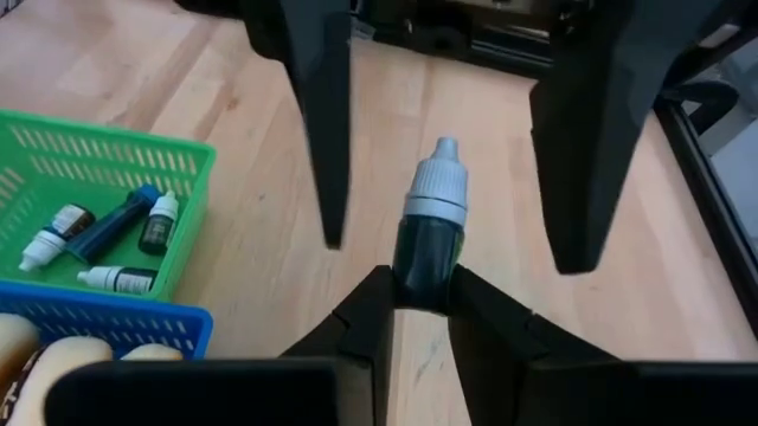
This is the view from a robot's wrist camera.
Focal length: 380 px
[request] position of the bottle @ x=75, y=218 wrt camera, x right, y down, z forward, units cm?
[reply] (-20.2, 0.2, 25.0)
